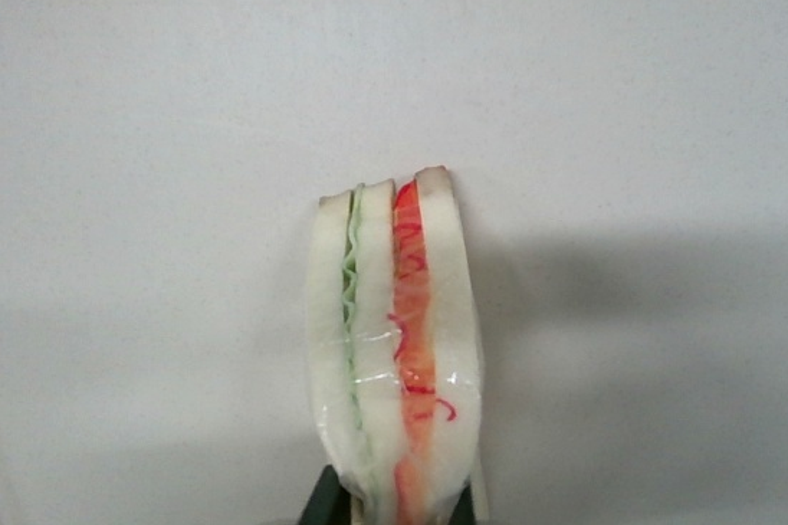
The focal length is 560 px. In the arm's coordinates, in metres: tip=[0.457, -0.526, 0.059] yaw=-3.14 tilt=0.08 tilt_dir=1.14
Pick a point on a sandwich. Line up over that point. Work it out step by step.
Sandwich: pixel (396, 351)
Going straight down, the gripper lands at: (398, 495)
Offset right in the picture ≈ 0.001 m
Offset up in the picture ≈ 0.045 m
Picture right, in the arm's axes = (cos(yaw), sin(yaw)) = (cos(-3.14), sin(-3.14)) = (-1.000, -0.002)
Picture up, in the arm's axes = (-sin(yaw), cos(yaw)) = (0.002, -1.000)
Move = offset right · picture right + offset up · picture up = 0.001 · (-1.000, -0.002) + 0.045 · (0.002, -1.000) = (-0.001, -0.045) m
New position = tip + move = (0.457, -0.526) + (-0.001, -0.045) = (0.456, -0.571) m
Distance to move = √((-0.001)² + (-0.045)²) = 0.045 m
Lined up already (within 0.02 m)? 0.045 ≥ 0.02, so no
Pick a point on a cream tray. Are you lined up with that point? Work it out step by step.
Cream tray: pixel (666, 180)
Going straight down, the gripper lands at: (398, 495)
Offset right in the picture ≈ 0.090 m
Offset up in the picture ≈ 0.090 m
Picture right, in the arm's axes = (cos(yaw), sin(yaw)) = (cos(-3.14), sin(-3.14)) = (-1.000, -0.002)
Picture up, in the arm's axes = (-sin(yaw), cos(yaw)) = (0.002, -1.000)
Move = offset right · picture right + offset up · picture up = 0.090 · (-1.000, -0.002) + 0.090 · (0.002, -1.000) = (-0.090, -0.090) m
New position = tip + move = (0.457, -0.526) + (-0.090, -0.090) = (0.367, -0.616) m
Distance to move = √((-0.090)² + (-0.090)²) = 0.127 m
Lined up (within 0.02 m)? 0.127 ≥ 0.02, so no
